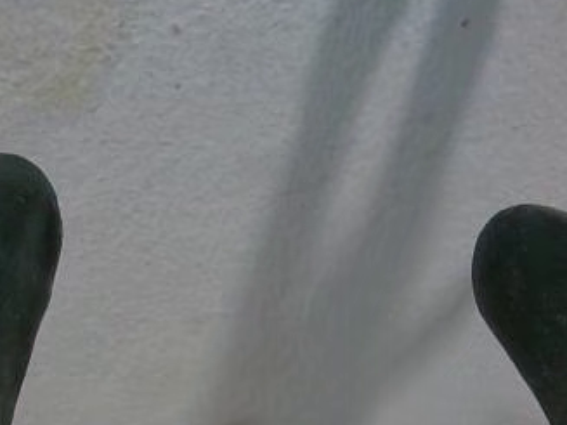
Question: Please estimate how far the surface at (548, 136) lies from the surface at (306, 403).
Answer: Approx. 13.1 cm

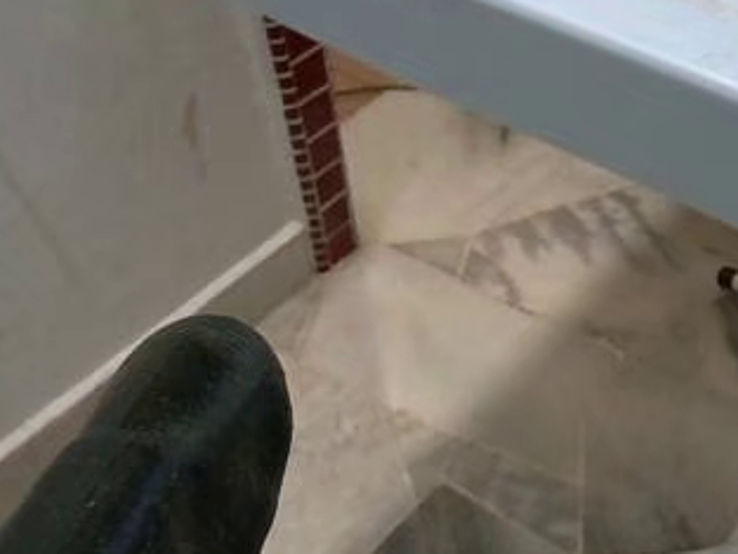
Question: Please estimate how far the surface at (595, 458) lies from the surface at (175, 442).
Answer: Approx. 98.3 cm

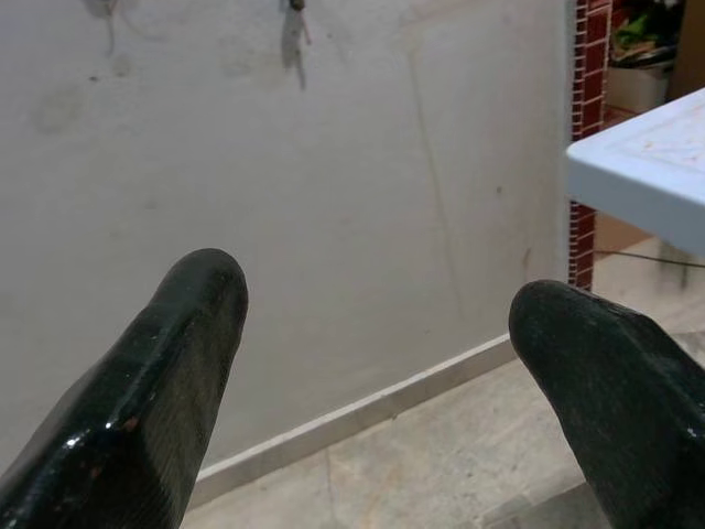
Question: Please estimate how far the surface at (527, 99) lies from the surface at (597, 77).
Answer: Approx. 14.4 cm

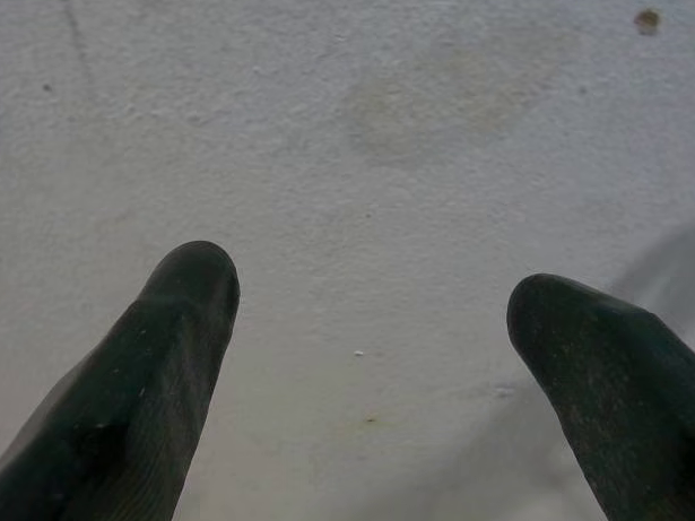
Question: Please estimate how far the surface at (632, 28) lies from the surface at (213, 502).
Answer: Approx. 33.7 cm

